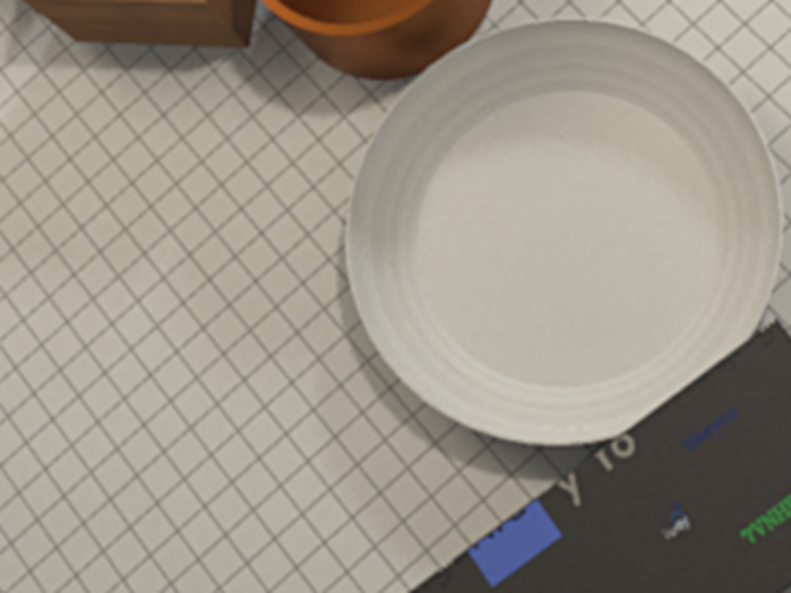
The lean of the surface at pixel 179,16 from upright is 0 degrees.
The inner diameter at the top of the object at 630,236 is 17 centimetres.
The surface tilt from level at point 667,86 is 37 degrees.
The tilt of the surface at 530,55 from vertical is 50 degrees.
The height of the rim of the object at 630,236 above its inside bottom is 2 centimetres.
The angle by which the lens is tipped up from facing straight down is 19 degrees.
